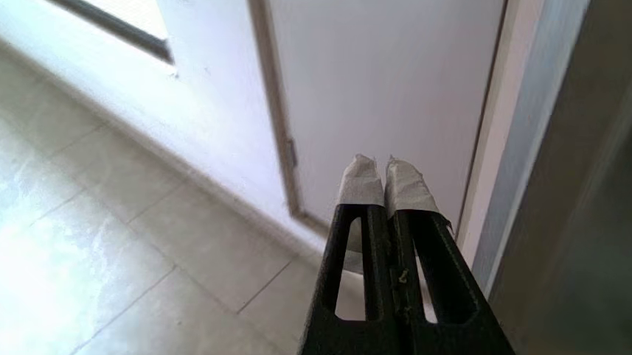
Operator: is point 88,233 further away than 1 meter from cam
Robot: Yes.
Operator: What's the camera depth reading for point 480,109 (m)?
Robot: 0.83 meters.
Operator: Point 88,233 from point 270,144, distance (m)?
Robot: 0.90 meters.
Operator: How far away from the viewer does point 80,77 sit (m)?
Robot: 2.17 meters.
